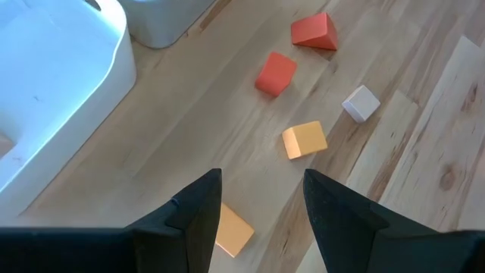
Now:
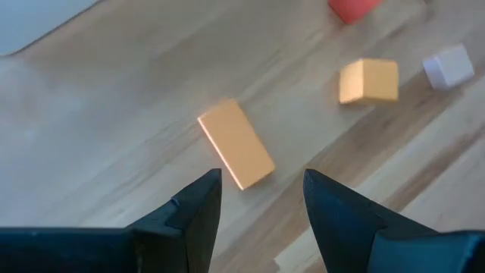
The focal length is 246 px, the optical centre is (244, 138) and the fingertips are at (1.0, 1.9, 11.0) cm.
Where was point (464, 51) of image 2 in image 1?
[368, 89]
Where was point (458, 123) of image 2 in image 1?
[386, 140]
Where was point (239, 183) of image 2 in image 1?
[229, 254]
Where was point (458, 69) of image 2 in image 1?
[367, 105]
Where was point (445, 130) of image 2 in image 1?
[377, 149]
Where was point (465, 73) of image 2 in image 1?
[374, 106]
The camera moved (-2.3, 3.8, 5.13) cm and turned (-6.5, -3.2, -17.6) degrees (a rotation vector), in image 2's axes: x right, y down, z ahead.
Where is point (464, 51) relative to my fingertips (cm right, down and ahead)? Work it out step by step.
In image 1: (368, 89)
Lens distortion: small
Corrected for the turn = (368, 89) rotated by (6.5, 3.2, 17.6) degrees = (402, 102)
Shift in x = 402 - 464 = -62 px
Pixels from centre = 402 - 244 = 158 px
Depth = (focal length * move right - pixels from centre * move ahead) / shift = (246 * (-2.3) - 158 * 5.13) / (-62) = (-565.8 - 810.54) / (-62) = -1376.34 / (-62) = 22.2 cm
Right of the camera ≈ 20.2 cm
Down from the camera ≈ -8.0 cm
Offset = (right, down, depth) - fingertips = (20.2, -8.0, 22.2) - (1.0, 1.9, 11.0) = (19.2, -9.9, 11.2) cm
Is that point where the fingertips would close? no
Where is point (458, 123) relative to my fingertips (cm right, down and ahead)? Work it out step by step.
In image 1: (386, 140)
Lens distortion: small
Corrected for the turn = (386, 140) rotated by (6.5, 3.2, 17.6) degrees = (401, 158)
Shift in x = 401 - 458 = -57 px
Pixels from centre = 401 - 244 = 157 px
Depth = (focal length * move right - pixels from centre * move ahead) / shift = (246 * (-2.3) - 157 * 5.13) / (-57) = (-565.8 - 805.41) / (-57) = -1371.21 / (-57) = 24.1 cm
Right of the camera ≈ 21.3 cm
Down from the camera ≈ -1.5 cm
Offset = (right, down, depth) - fingertips = (21.3, -1.5, 24.1) - (1.0, 1.9, 11.0) = (20.3, -3.4, 13.1) cm
Is that point where the fingertips would close? no
